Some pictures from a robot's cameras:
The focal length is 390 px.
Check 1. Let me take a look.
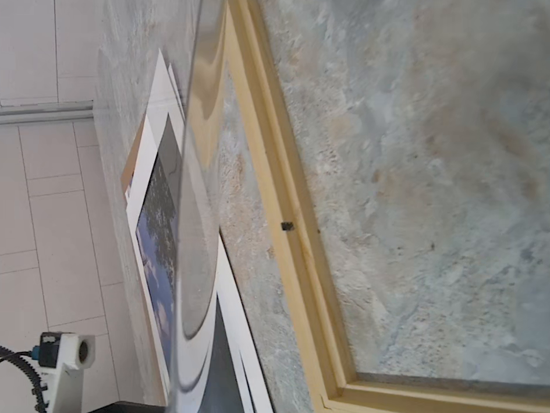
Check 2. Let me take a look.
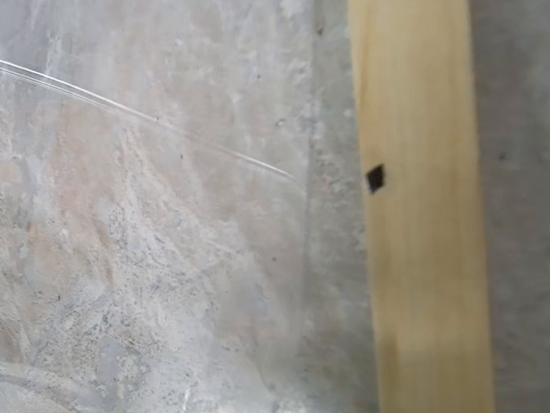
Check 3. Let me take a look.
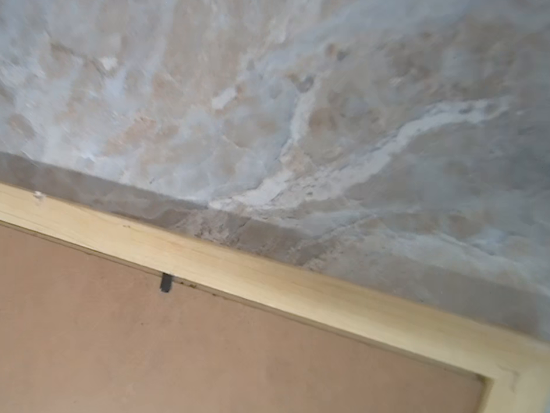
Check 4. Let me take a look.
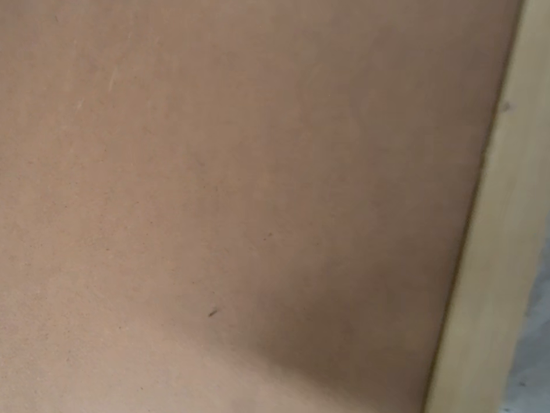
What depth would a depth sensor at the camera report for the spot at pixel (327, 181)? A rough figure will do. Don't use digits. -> one hundred forty millimetres
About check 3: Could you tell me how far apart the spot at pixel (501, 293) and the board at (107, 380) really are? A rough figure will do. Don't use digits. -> one hundred fifty-five millimetres
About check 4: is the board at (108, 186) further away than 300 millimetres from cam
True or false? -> false
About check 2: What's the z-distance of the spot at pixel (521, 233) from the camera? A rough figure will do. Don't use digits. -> ninety-seven millimetres
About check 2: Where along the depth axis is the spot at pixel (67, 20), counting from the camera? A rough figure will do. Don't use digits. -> one hundred forty-eight millimetres
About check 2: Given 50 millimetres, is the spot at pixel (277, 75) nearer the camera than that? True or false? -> false
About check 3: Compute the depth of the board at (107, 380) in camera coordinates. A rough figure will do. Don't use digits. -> one hundred fifty-five millimetres
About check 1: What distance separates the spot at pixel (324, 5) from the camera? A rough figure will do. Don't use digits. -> two hundred five millimetres
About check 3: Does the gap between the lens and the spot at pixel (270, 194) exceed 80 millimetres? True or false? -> true
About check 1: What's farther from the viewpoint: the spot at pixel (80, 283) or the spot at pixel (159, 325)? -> the spot at pixel (80, 283)
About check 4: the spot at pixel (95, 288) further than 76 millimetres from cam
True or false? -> true
